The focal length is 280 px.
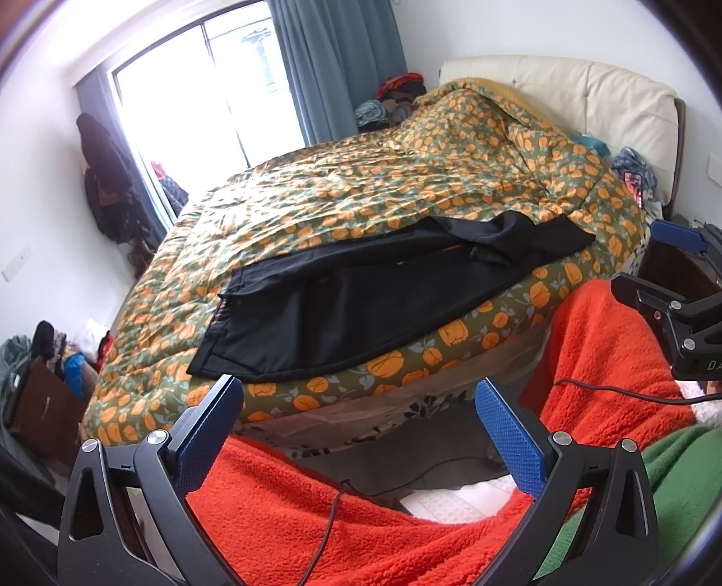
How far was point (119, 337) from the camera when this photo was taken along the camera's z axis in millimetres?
627

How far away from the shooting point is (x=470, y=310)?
1.444 ft

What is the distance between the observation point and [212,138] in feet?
7.791

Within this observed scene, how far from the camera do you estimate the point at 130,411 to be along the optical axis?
1.322ft

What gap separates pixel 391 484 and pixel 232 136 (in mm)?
3178

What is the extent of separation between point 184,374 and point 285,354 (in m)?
0.226

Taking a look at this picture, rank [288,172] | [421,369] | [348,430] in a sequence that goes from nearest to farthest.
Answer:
[421,369] → [348,430] → [288,172]

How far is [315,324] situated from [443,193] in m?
0.614

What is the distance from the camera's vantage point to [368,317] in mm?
465

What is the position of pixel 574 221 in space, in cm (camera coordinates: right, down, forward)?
(57.7, -20.4, 55.1)

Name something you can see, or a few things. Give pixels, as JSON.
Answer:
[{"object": "nightstand", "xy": [672, 266]}, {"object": "green garment", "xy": [677, 496]}, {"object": "orange-and-green floral quilt", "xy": [361, 198]}]

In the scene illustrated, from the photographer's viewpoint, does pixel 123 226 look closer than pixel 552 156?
No

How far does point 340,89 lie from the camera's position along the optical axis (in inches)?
78.75

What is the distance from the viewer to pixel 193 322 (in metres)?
0.589

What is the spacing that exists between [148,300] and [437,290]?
872 millimetres

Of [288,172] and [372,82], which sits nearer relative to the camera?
[288,172]

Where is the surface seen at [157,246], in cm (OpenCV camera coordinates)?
(-197.0, -51.6, 220.6)

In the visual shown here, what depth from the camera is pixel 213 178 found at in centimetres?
271.6
